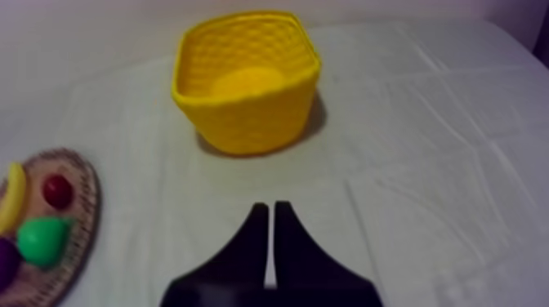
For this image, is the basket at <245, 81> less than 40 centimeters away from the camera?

No

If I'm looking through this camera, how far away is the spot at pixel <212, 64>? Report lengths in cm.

Approximately 50.9 centimeters

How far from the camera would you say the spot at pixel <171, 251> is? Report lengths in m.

Approximately 0.340 meters

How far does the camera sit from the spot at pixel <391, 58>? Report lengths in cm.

Approximately 54.9 centimeters

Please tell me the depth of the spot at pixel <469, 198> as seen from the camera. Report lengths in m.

Approximately 0.343 meters

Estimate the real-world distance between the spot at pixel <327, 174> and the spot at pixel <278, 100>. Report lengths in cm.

Approximately 11.3 centimeters

